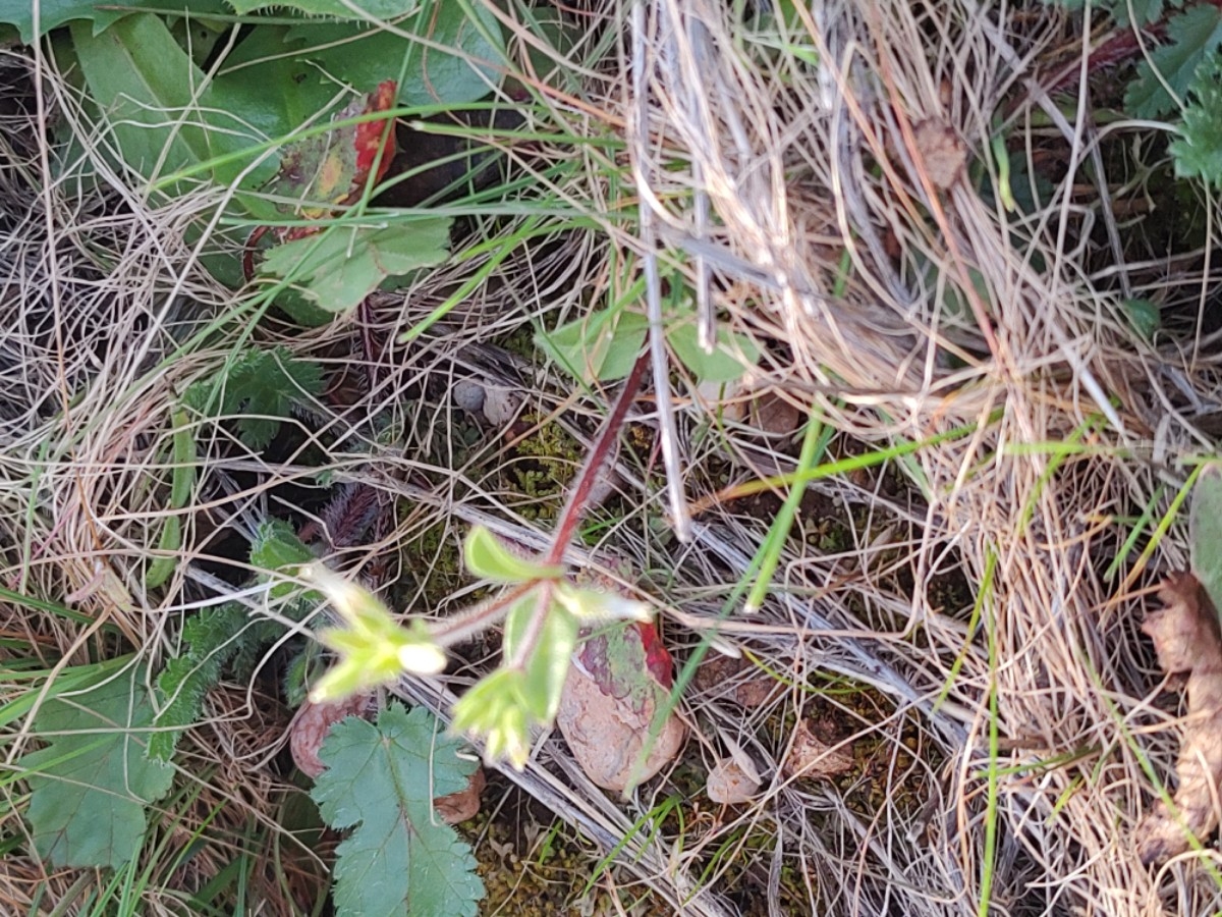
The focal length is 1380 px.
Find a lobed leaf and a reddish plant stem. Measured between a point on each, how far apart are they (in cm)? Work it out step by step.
Lobed leaf: pixel (257, 392), depth ~ 19.0 cm
Reddish plant stem: pixel (595, 464), depth ~ 16.1 cm
Offset across the image ~ 4.8 cm
Depth offset = 19.0 - 16.1 = 2.9 cm
Total distance = sqrt(offset across the image**2 + depth offset**2) = sqrt(4.8**2 + 2.9**2) = 5.6 cm
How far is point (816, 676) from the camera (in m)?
0.182
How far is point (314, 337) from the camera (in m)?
0.194
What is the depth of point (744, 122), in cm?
15.9
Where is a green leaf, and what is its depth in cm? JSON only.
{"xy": [94, 775], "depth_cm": 19.3}
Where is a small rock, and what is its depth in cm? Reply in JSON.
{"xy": [618, 705], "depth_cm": 18.1}
